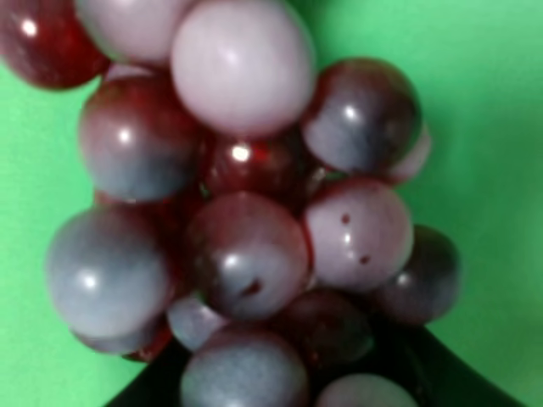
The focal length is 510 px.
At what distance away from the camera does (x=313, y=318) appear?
89 mm

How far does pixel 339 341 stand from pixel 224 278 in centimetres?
2.5

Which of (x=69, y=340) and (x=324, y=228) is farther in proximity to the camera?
(x=69, y=340)

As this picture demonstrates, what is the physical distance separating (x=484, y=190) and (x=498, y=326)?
0.035m

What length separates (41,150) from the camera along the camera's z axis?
10.8 cm

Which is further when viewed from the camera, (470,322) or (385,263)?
(470,322)

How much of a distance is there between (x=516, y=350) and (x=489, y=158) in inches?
1.94

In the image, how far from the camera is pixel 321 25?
105 millimetres

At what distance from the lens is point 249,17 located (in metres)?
0.070

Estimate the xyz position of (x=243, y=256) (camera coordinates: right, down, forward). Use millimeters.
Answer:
(-4, 8, 77)

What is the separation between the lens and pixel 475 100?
0.367 feet

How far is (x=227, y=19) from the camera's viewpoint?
0.070 meters

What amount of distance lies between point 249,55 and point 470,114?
63mm

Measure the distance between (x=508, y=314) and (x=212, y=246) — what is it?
8.3 cm

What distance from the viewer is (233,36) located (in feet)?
0.229

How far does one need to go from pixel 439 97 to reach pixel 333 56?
0.025 metres

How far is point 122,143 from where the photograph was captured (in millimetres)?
77

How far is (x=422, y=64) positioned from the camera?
0.109 m

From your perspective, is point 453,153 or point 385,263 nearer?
point 385,263

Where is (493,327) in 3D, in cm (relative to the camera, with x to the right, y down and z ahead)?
(5.4, 3.1, 12.6)

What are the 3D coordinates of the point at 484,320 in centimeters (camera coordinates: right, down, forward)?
(5.1, 2.9, 12.5)
